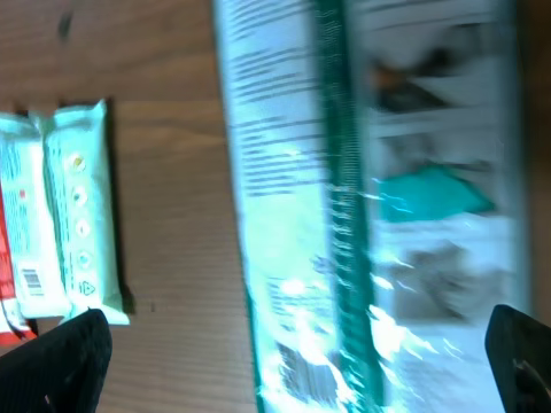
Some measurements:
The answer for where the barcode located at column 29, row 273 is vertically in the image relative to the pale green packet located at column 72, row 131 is down.
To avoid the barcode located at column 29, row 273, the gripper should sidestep right.
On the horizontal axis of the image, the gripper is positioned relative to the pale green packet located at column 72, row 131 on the right.
